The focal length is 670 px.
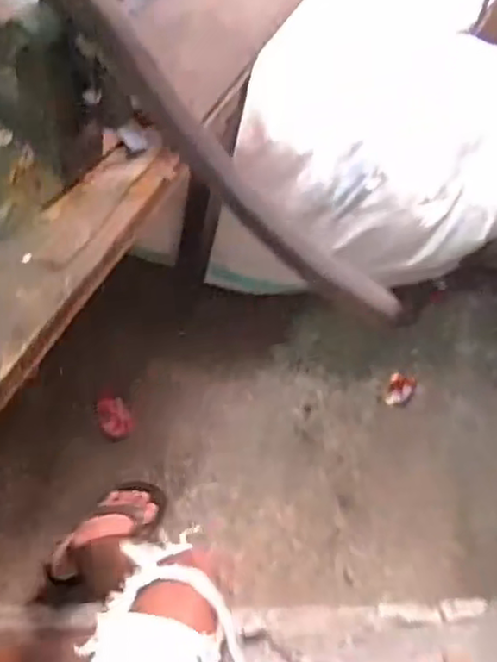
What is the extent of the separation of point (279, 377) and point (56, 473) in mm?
537

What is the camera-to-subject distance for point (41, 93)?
25.62 inches

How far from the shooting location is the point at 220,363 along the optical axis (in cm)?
152.5

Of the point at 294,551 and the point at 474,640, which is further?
the point at 294,551

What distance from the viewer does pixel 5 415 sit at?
1.275 meters

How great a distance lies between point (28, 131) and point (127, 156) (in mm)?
126

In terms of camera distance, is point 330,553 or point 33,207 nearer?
point 33,207

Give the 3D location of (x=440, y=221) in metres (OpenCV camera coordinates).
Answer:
(0.367, -0.219, 1.359)

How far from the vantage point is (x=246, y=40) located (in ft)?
2.880

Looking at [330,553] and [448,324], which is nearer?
[330,553]

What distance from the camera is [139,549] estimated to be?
83.7 cm

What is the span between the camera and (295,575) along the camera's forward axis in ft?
4.570

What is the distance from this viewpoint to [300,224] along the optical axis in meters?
1.281

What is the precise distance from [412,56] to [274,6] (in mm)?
751

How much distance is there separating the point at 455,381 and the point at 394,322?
18.6cm

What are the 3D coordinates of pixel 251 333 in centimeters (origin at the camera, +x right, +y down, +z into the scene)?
(0.1, 0.2, 154.5)

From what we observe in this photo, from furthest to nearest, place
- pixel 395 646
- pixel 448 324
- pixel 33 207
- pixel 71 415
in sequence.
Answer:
1. pixel 448 324
2. pixel 71 415
3. pixel 395 646
4. pixel 33 207

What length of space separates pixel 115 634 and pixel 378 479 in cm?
96.3

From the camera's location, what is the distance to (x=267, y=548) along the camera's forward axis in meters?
1.407

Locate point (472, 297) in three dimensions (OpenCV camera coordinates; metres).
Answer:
(0.546, -0.089, 1.759)

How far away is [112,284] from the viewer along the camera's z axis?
1418 millimetres

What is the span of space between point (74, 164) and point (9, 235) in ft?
0.362

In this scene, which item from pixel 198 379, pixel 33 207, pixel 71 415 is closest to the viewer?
pixel 33 207
